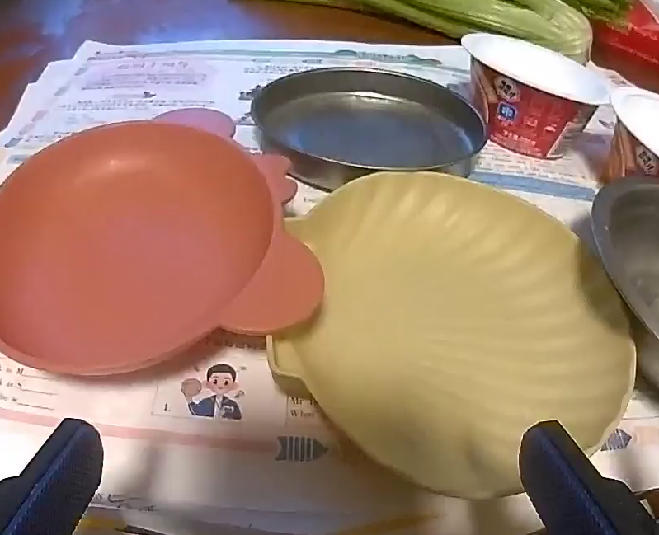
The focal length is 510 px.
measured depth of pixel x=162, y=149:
25.5 centimeters
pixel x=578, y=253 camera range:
21.6 centimeters
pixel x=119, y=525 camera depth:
15.0 centimeters
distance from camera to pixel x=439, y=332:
20.8 centimeters
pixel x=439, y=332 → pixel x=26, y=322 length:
17.5 centimeters
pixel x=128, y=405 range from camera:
18.2 centimeters
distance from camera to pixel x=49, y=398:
17.9 centimeters
